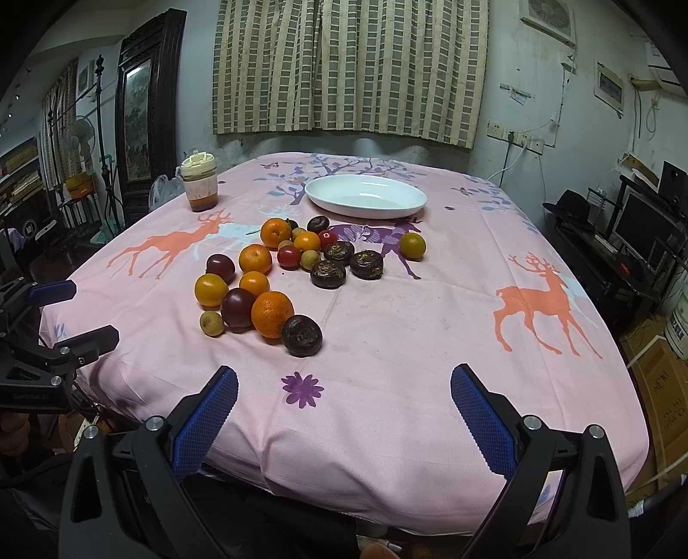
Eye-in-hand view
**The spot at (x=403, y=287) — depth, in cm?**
About 32.1 cm.

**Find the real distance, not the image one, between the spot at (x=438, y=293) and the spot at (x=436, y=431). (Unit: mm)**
About 183 mm.

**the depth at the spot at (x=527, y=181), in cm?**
About 109.6 cm.

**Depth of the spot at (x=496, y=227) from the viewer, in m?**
About 0.482 m.

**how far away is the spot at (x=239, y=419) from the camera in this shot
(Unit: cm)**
About 16.4 cm.

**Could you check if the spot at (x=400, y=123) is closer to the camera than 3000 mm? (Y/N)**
Y.

